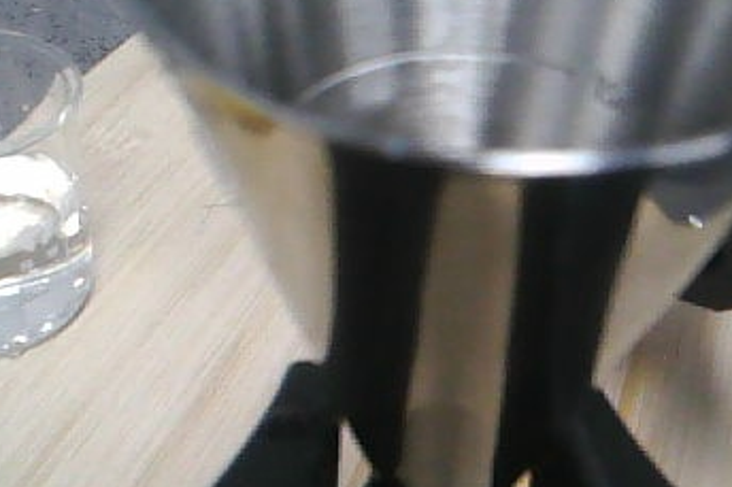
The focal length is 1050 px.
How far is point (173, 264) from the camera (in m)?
0.273
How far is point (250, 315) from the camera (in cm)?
26.0
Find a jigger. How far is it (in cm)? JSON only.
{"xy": [496, 35], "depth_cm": 11.2}
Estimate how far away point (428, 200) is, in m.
0.063
